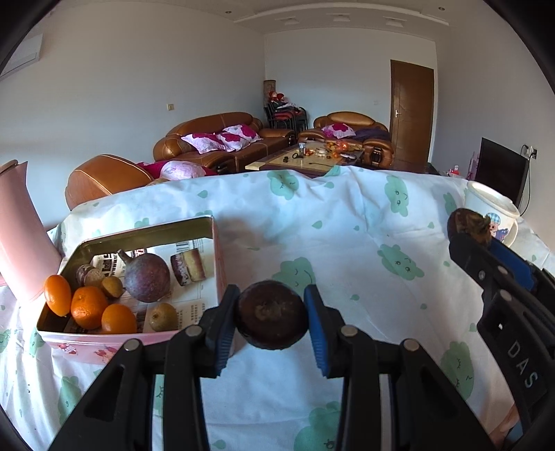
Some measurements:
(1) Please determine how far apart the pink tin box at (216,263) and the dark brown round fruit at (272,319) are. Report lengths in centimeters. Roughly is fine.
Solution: That's roughly 9 centimeters.
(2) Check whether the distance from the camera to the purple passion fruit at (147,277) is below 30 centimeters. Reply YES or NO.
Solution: YES
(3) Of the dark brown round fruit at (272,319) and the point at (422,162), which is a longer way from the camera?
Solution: The point at (422,162), I'd say.
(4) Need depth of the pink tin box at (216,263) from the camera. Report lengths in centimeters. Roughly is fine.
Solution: It's roughly 17 centimeters from the lens.
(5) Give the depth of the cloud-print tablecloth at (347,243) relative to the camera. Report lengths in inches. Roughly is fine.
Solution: Around 10 inches.
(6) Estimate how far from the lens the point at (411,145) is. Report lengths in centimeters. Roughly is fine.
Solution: It's roughly 323 centimeters from the lens.
